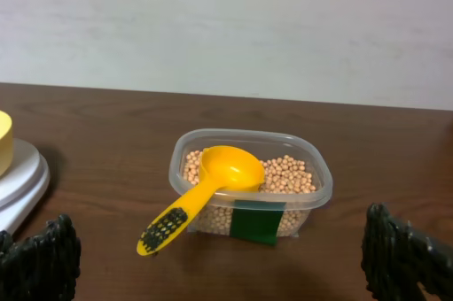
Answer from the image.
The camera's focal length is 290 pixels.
Prompt: how much distance between gripper fingers and the yellow scoop near column 230, row 169
Use metres.
Response: 0.197

